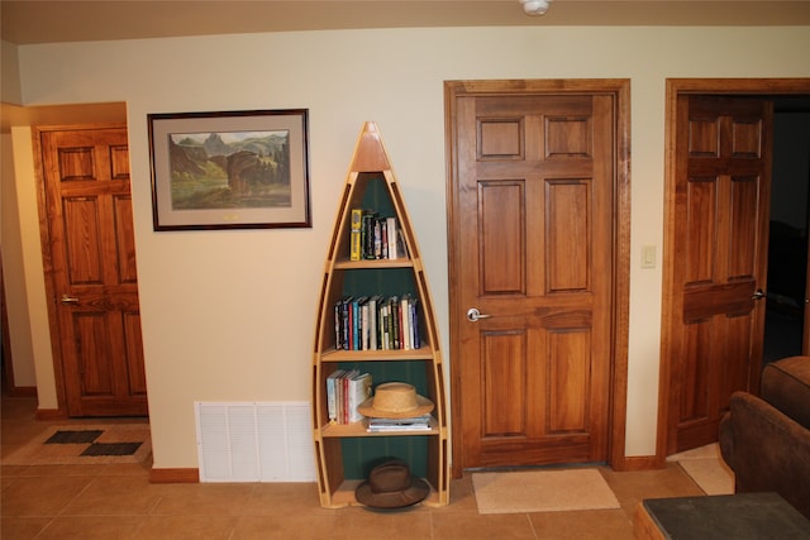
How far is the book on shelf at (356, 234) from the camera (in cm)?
264.1
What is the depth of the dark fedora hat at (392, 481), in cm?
274.4
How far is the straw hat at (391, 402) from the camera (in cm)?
267.0
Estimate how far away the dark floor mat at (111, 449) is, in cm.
355.5
